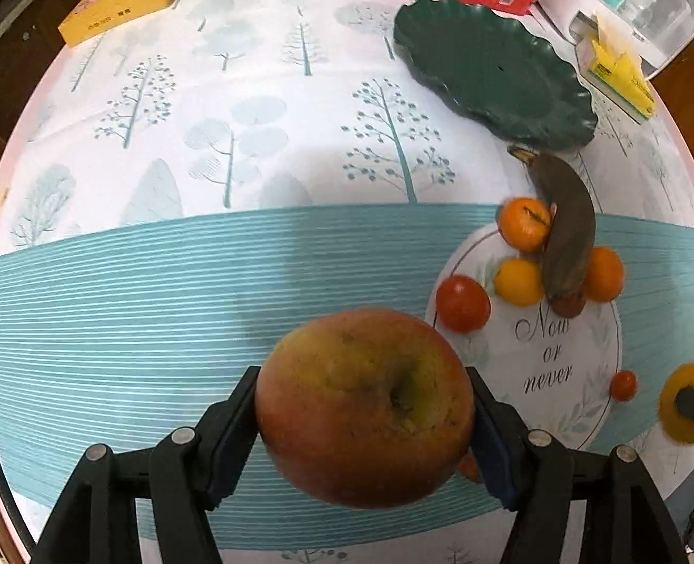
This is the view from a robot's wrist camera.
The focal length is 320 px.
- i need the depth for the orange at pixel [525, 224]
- About 0.193 metres from the camera.
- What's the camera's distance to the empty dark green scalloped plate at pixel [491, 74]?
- Around 0.260 metres.
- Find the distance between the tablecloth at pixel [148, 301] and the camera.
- I'd estimate 0.185 metres.
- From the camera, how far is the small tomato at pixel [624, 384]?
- Roughly 0.187 metres.
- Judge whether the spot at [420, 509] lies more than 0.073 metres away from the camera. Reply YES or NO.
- YES
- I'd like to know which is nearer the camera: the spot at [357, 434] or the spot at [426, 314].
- The spot at [357, 434] is nearer.
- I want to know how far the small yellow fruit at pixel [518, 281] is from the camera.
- I'd estimate 0.188 metres.
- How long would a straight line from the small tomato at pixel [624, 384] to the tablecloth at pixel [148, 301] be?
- Just about 0.371 metres.
